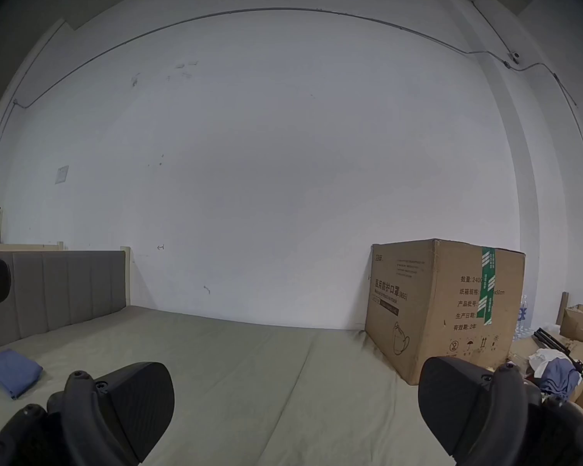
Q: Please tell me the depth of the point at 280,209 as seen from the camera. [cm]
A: Its depth is about 122.6 centimeters.
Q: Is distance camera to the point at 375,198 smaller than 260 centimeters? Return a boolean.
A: True
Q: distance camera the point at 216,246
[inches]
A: Maybe 47.6 inches.
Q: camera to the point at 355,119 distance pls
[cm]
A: It's 127.5 centimeters away.
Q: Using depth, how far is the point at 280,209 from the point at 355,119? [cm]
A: I'd say 76.5 centimeters.
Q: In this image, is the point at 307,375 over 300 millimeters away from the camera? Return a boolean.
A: True
